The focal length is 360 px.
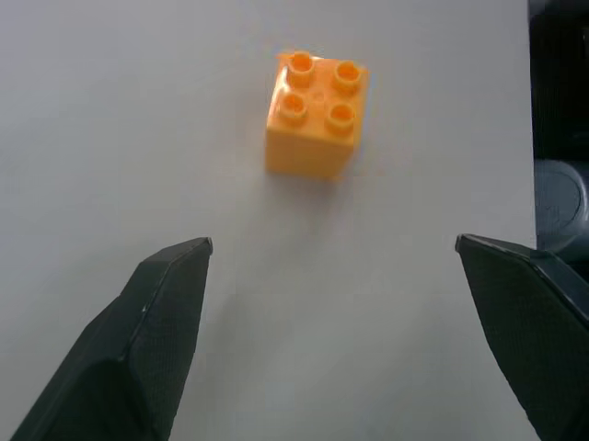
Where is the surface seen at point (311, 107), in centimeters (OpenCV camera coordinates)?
(0.5, -3.7, 11.6)

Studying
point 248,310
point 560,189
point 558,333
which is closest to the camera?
point 558,333

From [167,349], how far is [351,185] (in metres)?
0.10

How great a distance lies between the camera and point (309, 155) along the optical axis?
0.13m

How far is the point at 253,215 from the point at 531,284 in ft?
0.31

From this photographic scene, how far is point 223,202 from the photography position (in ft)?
0.46

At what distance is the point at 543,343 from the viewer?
2.59 inches

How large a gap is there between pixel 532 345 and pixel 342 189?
0.09 m

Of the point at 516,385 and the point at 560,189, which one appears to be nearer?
the point at 516,385

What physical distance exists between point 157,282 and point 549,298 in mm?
72

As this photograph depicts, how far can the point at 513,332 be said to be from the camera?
0.245ft

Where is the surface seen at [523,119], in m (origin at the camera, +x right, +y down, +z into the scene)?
(0.099, -0.044, 0.155)

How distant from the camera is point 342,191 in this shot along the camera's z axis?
0.465 feet

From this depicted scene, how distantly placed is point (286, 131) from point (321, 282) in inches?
2.18

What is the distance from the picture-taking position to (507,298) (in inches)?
3.03

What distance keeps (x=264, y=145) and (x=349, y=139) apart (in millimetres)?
43

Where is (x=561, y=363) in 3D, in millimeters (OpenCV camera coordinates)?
(46, 24, 61)

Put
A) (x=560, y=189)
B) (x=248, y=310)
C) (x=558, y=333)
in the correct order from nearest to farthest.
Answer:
(x=558, y=333) → (x=248, y=310) → (x=560, y=189)

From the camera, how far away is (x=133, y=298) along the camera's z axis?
6.4cm

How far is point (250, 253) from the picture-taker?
0.14 m

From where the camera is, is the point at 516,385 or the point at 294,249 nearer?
the point at 516,385

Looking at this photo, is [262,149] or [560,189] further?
[560,189]

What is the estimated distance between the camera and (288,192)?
0.14 m
